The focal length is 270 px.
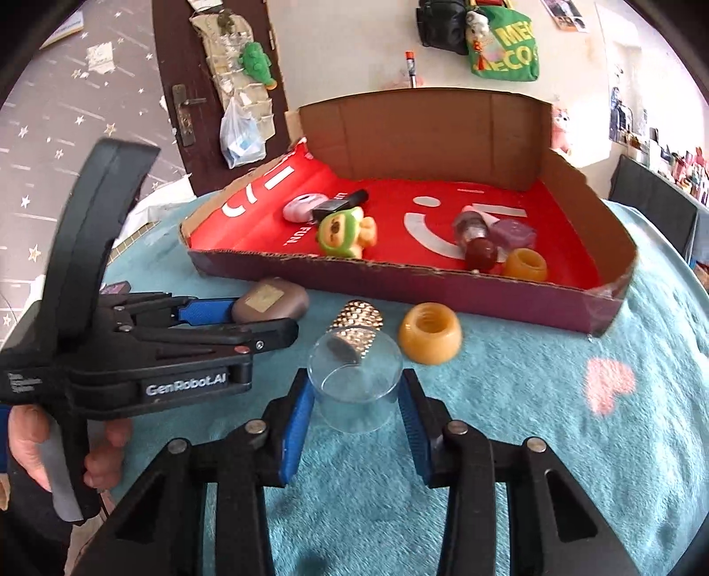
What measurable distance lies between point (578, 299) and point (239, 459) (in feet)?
0.56

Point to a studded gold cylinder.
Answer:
[357, 321]

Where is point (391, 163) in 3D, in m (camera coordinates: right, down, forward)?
(0.052, -0.211, 0.354)

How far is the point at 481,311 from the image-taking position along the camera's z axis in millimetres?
160

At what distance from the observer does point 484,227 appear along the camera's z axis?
0.19 metres

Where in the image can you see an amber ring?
[429, 332]

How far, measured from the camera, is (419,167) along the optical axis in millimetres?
343

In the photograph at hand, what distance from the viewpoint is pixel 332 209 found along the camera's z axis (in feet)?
0.87

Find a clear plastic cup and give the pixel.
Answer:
(355, 386)

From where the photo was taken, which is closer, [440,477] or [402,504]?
[440,477]

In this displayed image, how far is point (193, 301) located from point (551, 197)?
0.37 metres

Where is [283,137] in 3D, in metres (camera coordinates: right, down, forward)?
(-0.391, -0.928, 1.234)

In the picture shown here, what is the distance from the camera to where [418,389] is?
0.10m

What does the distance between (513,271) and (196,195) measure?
1.03 meters

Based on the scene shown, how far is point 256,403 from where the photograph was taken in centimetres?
14.2

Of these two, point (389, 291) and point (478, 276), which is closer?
point (478, 276)

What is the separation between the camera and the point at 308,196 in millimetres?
297

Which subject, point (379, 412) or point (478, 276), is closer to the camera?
point (379, 412)

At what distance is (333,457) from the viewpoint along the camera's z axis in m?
0.12

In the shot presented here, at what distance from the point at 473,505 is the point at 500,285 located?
11.4cm
